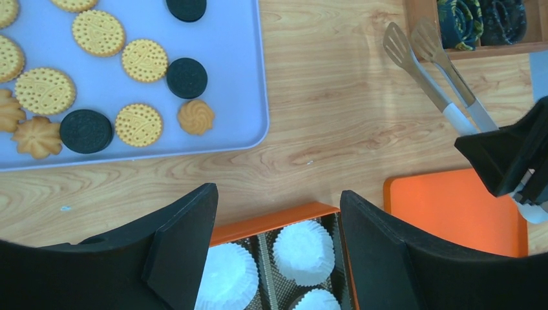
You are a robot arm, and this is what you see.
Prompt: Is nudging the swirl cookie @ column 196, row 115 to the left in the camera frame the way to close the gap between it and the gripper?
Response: no

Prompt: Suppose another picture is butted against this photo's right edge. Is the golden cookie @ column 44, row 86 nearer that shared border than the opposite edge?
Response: no

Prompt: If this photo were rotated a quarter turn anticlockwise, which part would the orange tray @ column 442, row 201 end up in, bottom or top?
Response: top

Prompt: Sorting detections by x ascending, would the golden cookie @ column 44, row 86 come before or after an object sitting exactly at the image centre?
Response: before

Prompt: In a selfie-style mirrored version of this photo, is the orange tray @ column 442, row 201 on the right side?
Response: no

